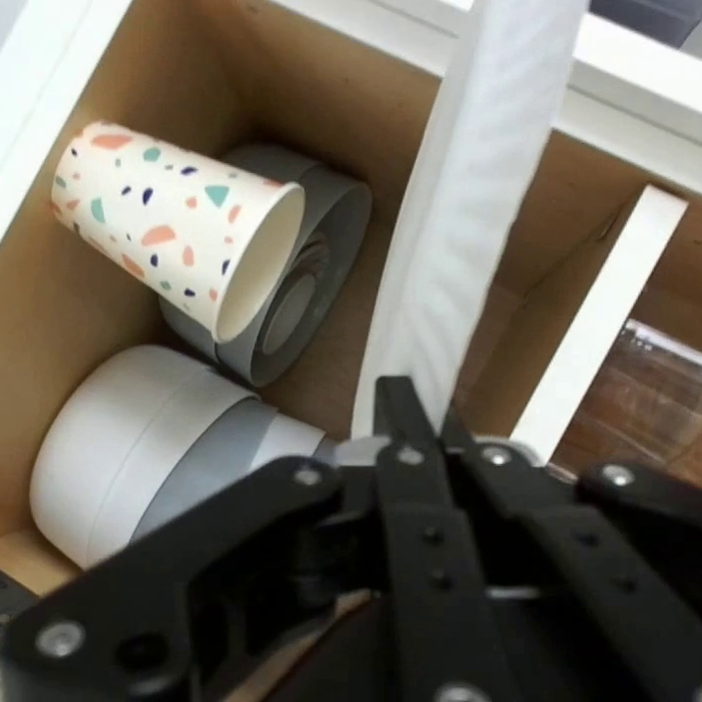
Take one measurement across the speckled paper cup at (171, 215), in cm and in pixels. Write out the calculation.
Physical size ≈ 6.9 cm
Edges: (149, 286), (192, 153)
Apparent size = √((192 − 149)² + (286 − 153)²) = 140 px
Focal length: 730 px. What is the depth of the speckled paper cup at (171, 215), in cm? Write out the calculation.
Depth = focal length × physical size / apparent size = 730 × 6.9 / 140 = 36.0 cm
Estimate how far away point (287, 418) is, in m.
0.52
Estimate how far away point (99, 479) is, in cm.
48.3
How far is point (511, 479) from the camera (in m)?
0.12
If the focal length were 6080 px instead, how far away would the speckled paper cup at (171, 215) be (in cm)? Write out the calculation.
Depth = focal length × physical size / apparent size = 6080 × 6.9 / 140 = 299.7 cm
